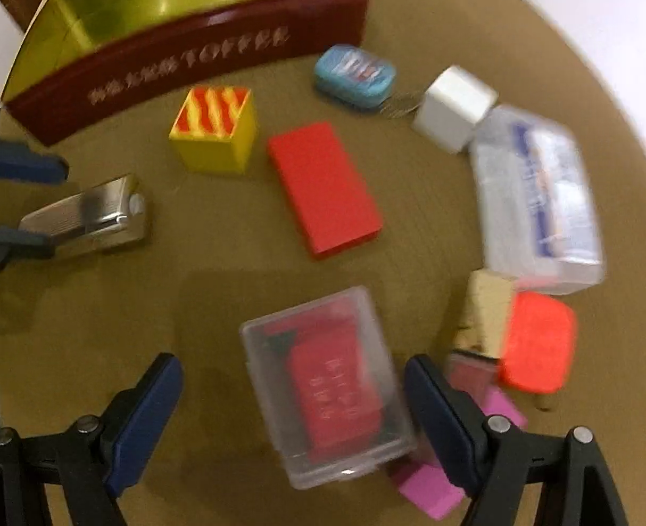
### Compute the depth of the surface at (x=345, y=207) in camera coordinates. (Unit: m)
about 0.133 meters

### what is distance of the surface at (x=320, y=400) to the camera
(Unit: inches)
about 4.4 inches

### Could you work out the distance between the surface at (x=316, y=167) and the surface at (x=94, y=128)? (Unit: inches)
about 5.6 inches

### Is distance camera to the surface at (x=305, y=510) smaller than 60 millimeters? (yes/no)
no

